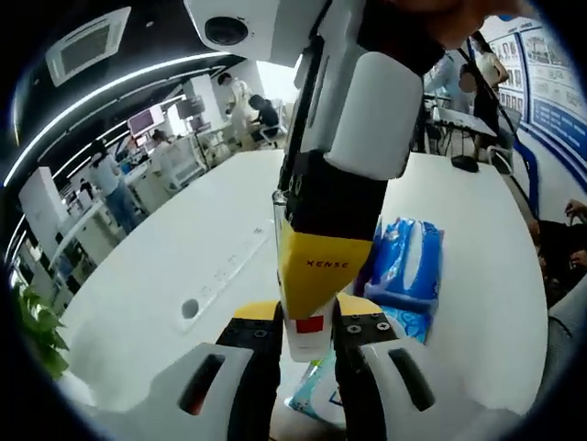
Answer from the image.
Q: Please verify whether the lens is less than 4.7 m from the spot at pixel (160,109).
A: Yes.
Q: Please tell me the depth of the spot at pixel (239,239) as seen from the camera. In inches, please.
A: 15.4 in.
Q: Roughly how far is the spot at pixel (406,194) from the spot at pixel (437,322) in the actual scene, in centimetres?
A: 29.1 cm.
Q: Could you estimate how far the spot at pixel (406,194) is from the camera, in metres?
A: 0.392 m.
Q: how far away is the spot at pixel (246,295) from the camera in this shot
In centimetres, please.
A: 27.7 cm.
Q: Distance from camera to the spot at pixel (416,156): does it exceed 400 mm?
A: Yes.
